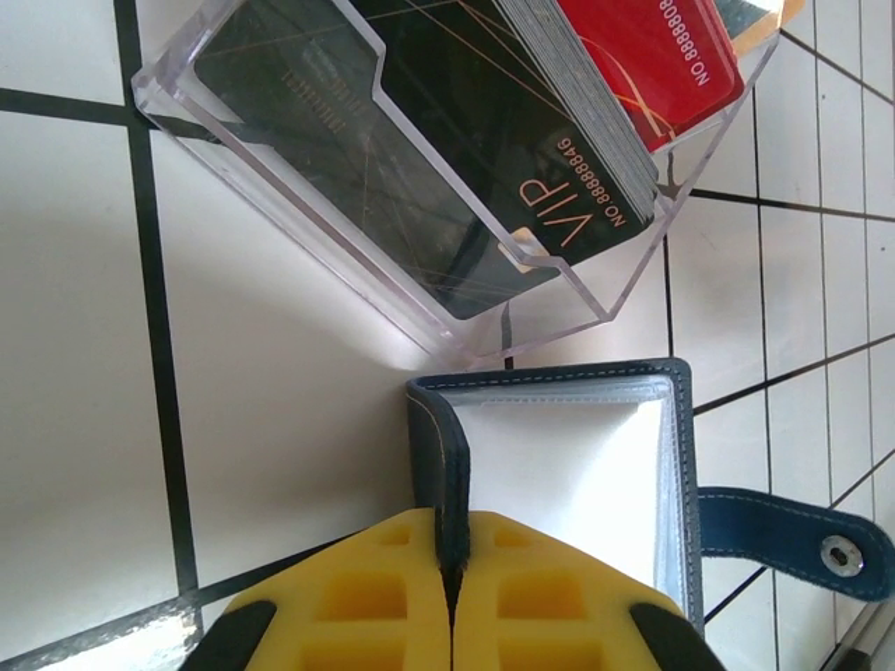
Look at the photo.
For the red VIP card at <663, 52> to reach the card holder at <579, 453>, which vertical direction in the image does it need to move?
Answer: down
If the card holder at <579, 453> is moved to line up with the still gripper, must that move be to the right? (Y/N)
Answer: N
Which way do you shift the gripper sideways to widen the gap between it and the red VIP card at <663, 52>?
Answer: left
